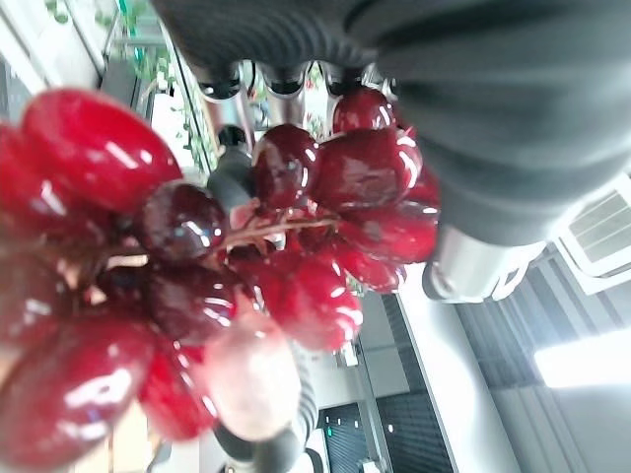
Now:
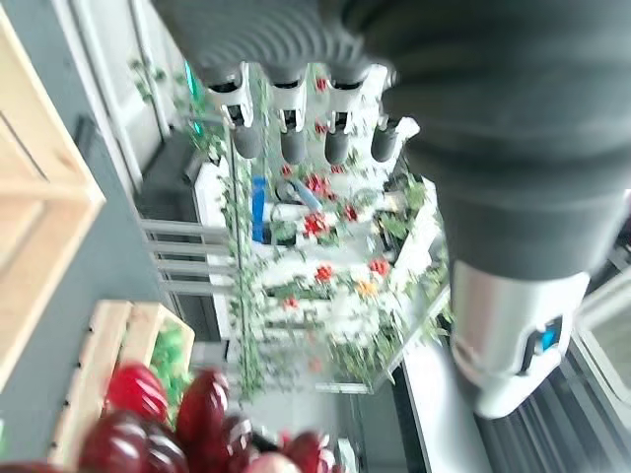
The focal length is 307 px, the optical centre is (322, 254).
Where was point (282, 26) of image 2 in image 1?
moved
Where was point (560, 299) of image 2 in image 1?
on the gripper
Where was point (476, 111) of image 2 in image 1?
on the gripper
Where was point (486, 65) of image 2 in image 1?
on the gripper
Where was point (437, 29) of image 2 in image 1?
on the gripper
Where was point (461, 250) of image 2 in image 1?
on the gripper
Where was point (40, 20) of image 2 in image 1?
out of view
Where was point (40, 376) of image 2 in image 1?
hidden
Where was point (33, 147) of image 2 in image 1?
out of view
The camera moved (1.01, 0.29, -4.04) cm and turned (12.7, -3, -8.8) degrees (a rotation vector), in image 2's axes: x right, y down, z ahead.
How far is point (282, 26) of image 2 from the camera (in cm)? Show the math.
In image 1: it moved, so can't triangulate
Estimated depth ≈ 7.1 cm
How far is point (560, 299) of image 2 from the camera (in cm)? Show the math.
In image 1: it moves with the camera, so can't triangulate
Estimated depth ≈ 7.3 cm
